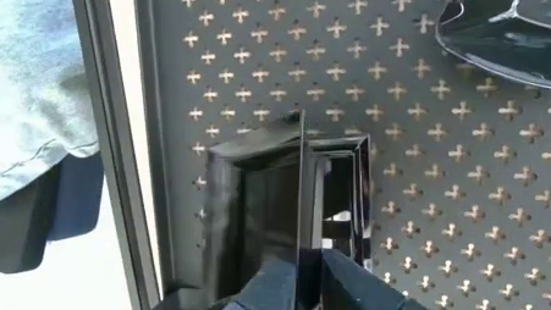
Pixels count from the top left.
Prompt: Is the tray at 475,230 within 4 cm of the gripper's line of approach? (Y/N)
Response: N

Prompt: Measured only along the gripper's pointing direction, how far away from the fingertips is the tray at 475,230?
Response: 4.8 cm

